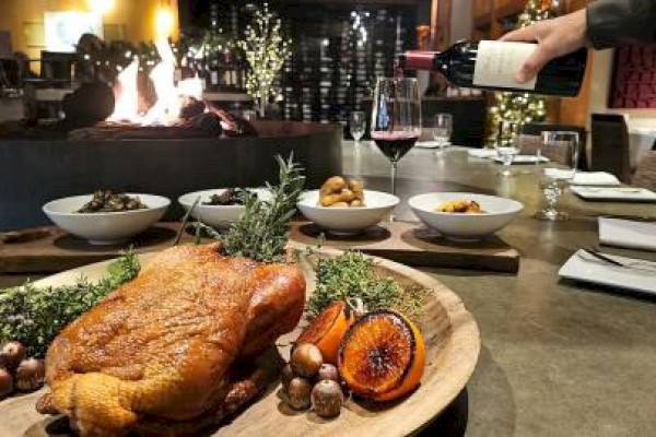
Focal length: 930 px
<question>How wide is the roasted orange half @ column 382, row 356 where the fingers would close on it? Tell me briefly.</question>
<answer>I'd estimate 0.08 metres.</answer>
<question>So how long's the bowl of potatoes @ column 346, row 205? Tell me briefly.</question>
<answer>Around 0.14 metres, longest side.</answer>
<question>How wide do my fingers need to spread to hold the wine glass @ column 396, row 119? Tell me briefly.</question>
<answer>Just about 0.07 metres.</answer>
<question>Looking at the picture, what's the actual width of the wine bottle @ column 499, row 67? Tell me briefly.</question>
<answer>It's about 0.07 metres across.</answer>
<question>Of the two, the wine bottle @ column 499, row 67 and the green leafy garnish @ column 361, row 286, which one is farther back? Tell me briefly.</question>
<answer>The wine bottle, it's more distant.</answer>
